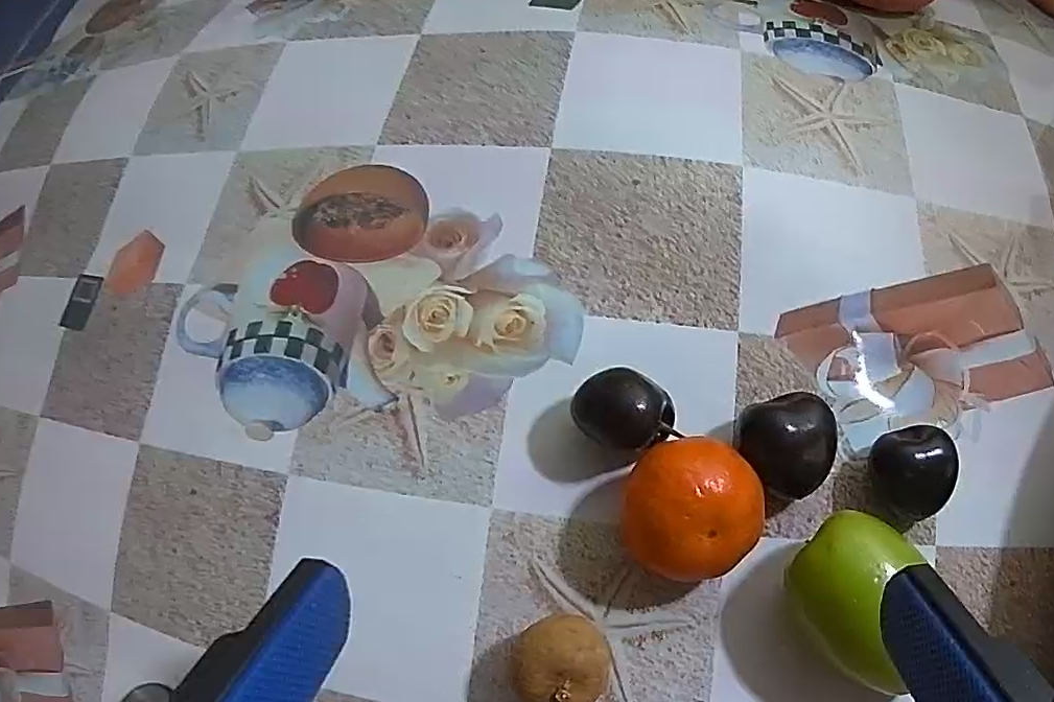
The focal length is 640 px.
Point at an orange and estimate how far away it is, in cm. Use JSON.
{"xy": [694, 500], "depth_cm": 14.5}
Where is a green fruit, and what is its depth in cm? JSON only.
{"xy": [839, 577], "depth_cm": 13.9}
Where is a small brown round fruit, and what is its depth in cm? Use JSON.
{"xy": [560, 661], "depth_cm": 13.8}
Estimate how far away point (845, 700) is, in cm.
15.5
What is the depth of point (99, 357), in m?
0.188
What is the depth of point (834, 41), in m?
0.232
